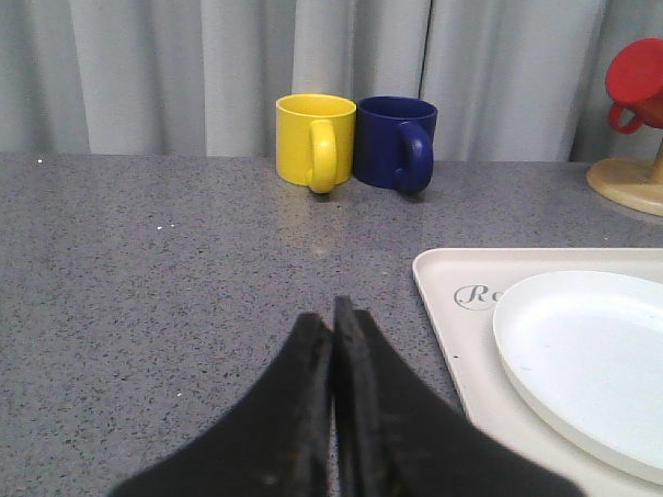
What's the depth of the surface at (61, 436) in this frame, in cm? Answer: 29.4
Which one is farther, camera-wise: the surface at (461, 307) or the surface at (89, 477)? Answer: surface at (461, 307)
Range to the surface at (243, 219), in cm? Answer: 51.6
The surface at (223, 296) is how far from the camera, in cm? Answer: 40.7
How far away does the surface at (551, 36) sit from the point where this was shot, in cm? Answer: 60.3
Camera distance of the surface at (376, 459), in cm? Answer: 7.4
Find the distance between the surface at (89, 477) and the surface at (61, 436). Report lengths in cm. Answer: 3.4
